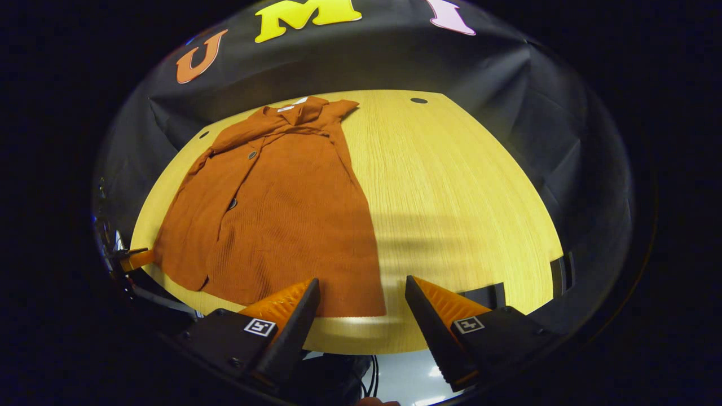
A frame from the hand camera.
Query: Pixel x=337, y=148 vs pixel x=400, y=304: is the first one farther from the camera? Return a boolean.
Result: true
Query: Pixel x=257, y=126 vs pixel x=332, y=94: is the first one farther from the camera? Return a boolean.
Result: false
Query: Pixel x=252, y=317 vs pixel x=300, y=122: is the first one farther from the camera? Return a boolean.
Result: false
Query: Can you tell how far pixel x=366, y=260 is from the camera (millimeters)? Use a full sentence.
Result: Pixel x=366, y=260 has a depth from the camera of 184 millimeters.
